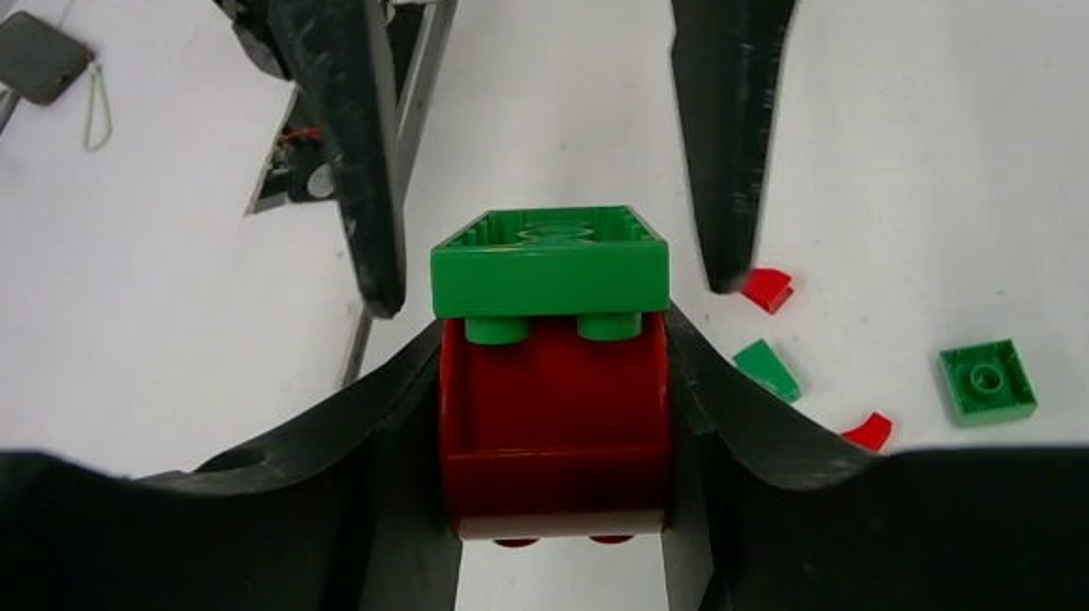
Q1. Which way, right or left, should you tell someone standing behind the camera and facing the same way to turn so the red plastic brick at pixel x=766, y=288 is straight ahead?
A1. right

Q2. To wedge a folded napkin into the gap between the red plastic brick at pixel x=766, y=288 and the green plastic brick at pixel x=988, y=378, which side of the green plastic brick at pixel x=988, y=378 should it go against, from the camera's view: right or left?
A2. left

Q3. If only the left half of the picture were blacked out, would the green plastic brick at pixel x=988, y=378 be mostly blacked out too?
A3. no

